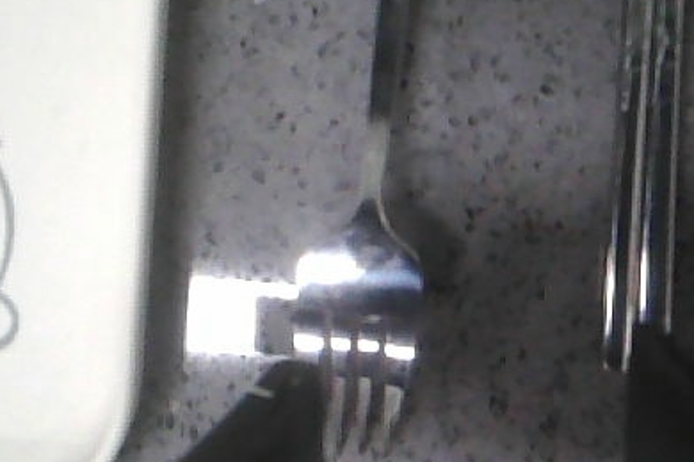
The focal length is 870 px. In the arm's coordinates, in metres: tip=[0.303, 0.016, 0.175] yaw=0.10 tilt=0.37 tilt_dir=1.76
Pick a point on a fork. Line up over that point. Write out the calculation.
Fork: at (355, 317)
Where the gripper would land: (492, 335)
Offset right in the picture ≈ -0.027 m
Offset up in the picture ≈ 0.005 m
Picture right, in the arm's axes = (cos(yaw), sin(yaw)) = (cos(0.10), sin(0.10)) = (0.995, 0.100)
Picture up, in the arm's axes = (-sin(yaw), cos(yaw)) = (-0.100, 0.995)
Move = offset right × picture right + offset up × picture up = -0.027 × (0.995, 0.100) + 0.005 × (-0.100, 0.995) = (-0.027, 0.002) m
Goal = tip + move = (0.303, 0.016) + (-0.027, 0.002) = (0.276, 0.018) m
Distance to move = √((-0.027)² + 0.002²) = 0.027 m
Lined up before the move (within 0.02 m)? 0.027 ≥ 0.02, so no
